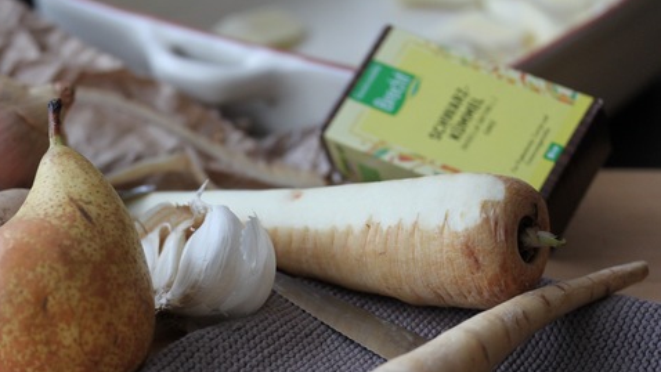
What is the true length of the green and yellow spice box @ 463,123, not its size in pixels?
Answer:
113 millimetres
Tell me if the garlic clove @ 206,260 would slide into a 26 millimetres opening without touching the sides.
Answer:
No
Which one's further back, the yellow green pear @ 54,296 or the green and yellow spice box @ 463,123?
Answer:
The green and yellow spice box
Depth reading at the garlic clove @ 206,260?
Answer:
574 millimetres
